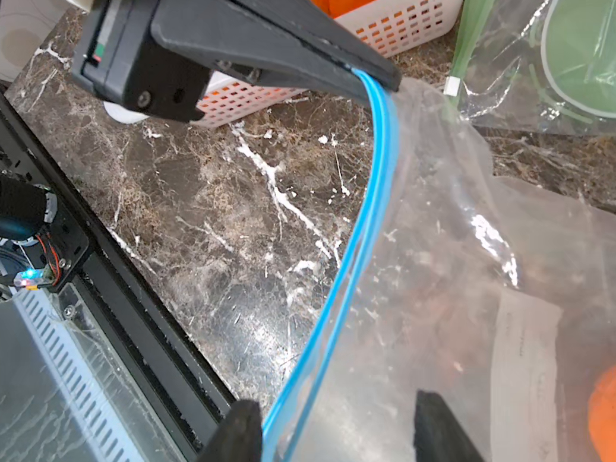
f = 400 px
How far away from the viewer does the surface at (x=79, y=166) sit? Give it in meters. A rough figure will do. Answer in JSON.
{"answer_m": 0.51}

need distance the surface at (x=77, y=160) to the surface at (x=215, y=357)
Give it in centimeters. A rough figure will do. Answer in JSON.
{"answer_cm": 31}

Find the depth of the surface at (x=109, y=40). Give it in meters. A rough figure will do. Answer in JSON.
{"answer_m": 0.14}

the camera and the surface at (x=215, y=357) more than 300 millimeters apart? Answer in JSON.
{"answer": true}

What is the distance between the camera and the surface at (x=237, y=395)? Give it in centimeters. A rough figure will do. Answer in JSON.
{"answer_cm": 37}

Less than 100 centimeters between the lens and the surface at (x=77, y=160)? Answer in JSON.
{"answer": true}

